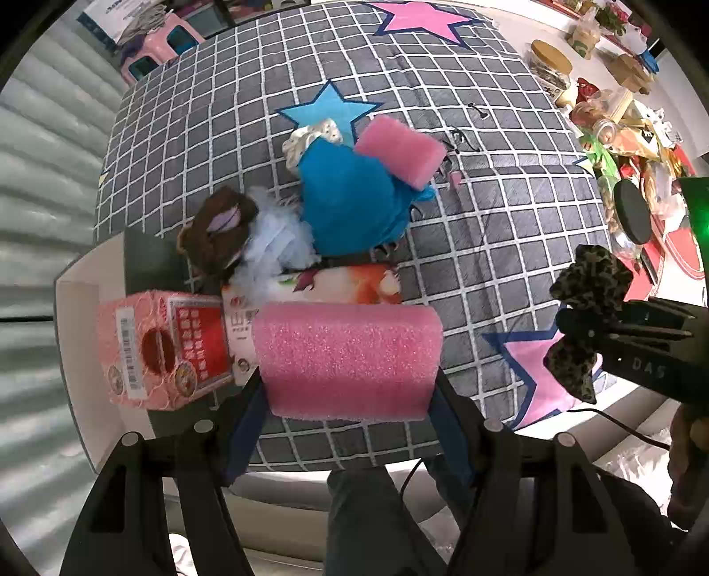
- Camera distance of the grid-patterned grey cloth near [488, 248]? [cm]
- 24.4 centimetres
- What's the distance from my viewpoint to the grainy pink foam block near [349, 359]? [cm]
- 9.3 centimetres
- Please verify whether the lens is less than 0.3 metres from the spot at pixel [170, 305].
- yes
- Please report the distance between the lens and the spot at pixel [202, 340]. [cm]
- 18.4 centimetres
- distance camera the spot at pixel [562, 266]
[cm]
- 23.4 centimetres
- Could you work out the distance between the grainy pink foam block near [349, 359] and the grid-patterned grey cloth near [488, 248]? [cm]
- 21.8 centimetres
